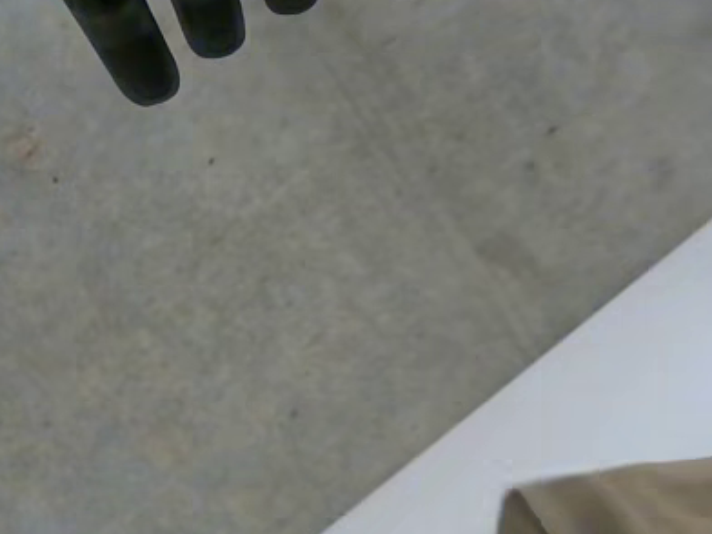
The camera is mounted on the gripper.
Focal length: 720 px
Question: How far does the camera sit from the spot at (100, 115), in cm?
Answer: It's 59.8 cm away.

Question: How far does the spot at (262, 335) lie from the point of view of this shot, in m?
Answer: The camera is 0.626 m from the spot at (262, 335).

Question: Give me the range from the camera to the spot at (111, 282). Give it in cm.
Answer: The spot at (111, 282) sits about 60.6 cm away.

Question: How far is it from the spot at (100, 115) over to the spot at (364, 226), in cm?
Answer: I get 23.4 cm.

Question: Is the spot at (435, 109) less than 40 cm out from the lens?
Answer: Nope

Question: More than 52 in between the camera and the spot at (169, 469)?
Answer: Nope

